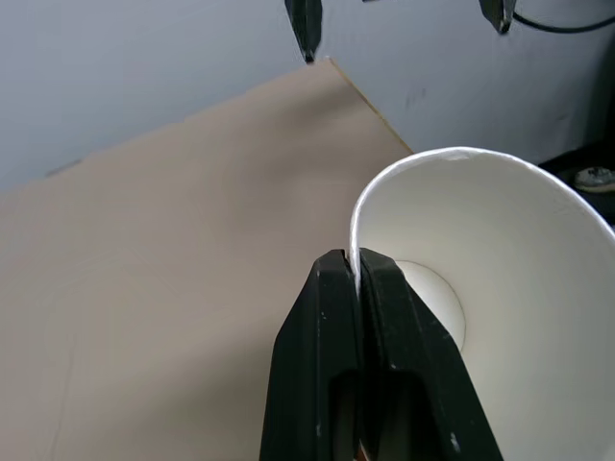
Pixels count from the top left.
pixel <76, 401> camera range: 0.319 m
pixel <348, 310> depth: 0.067 m
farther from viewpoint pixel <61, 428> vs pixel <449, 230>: pixel <61, 428>
